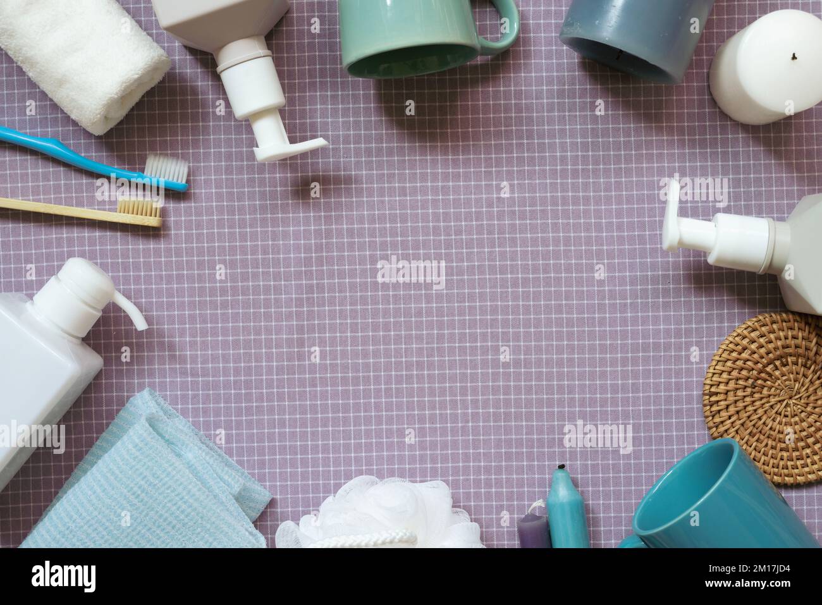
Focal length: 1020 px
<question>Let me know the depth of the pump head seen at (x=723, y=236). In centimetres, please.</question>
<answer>It's 59.2cm away.</answer>
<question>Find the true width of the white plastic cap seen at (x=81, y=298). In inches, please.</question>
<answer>Approximately 1.7in.</answer>
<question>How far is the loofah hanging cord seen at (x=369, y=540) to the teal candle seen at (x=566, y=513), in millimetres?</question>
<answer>They're about 121mm apart.</answer>
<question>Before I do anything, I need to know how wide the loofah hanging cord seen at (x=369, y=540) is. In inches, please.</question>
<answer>Around 0.3in, I'd say.</answer>
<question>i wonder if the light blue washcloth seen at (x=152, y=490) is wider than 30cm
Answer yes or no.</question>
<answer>No</answer>
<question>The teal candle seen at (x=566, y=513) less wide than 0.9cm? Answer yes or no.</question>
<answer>No</answer>
